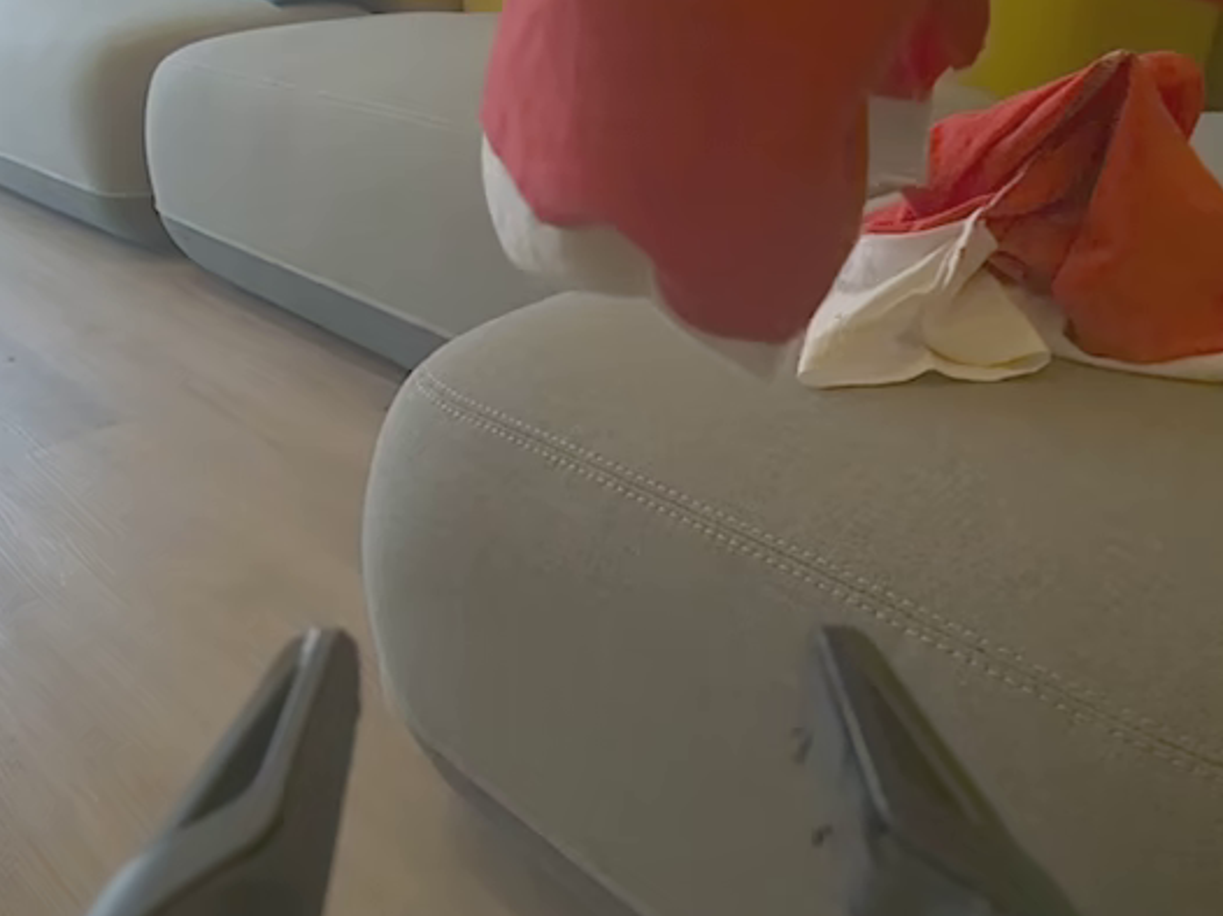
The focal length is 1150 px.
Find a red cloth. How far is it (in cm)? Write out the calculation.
Pixel: (1068, 161)
Edge pixels: (1012, 98), (1111, 356)
Size in pixels = sqrt((1111 - 1012)^2 + (356 - 98)^2) = 276 px
Physical size ≈ 12.5 cm
Depth = focal length * physical size / size in pixels = 1150 * 12.5 / 276 = 52.1 cm
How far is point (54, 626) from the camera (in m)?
0.996
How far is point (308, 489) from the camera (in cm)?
121.4
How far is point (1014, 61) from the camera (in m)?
1.230
